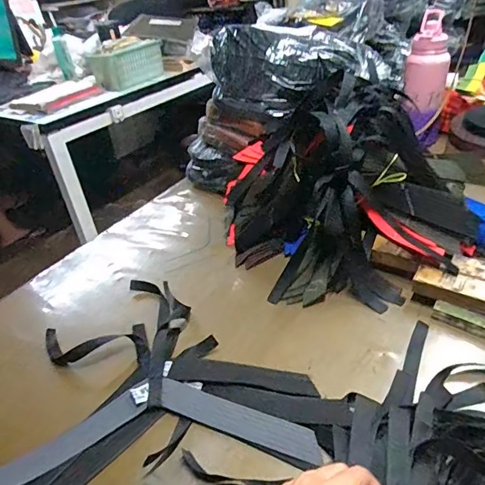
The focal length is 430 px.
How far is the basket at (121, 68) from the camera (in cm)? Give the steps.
Edge pixels: (92, 74), (162, 56)
True span ≈ 27.1 cm
Apparent span = √((162 − 92)² + (74 − 56)²) = 72 px
Depth = focal length × true span ÷ apparent span = 430 × 27.1 ÷ 72 = 161.8 cm
